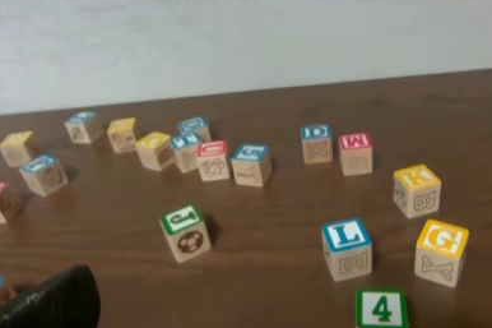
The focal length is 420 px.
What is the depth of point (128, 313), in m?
0.299
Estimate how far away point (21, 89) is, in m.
0.624
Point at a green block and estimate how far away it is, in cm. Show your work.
Position in the image: (186, 216)
Edges: (163, 227), (199, 210)
Size in pixels = √((199 − 163)² + (227 − 210)²) = 40 px
Physical size ≈ 3.1 cm
Depth = focal length × physical size ÷ size in pixels = 420 × 3.1 ÷ 40 = 32.5 cm
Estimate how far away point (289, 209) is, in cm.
38.0
